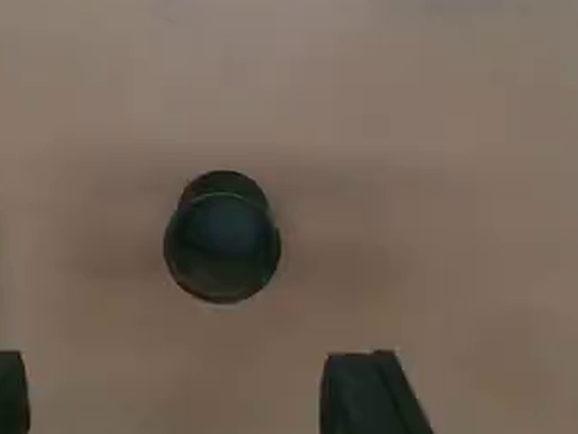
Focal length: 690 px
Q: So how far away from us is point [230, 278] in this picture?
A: 0.545 meters.
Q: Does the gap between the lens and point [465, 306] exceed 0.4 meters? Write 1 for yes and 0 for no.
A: 1
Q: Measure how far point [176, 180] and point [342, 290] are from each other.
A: 0.183 meters.
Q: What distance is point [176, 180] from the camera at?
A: 0.609 meters.
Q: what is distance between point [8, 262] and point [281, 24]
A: 0.328 meters.
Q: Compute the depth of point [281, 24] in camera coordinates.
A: 0.580 meters.
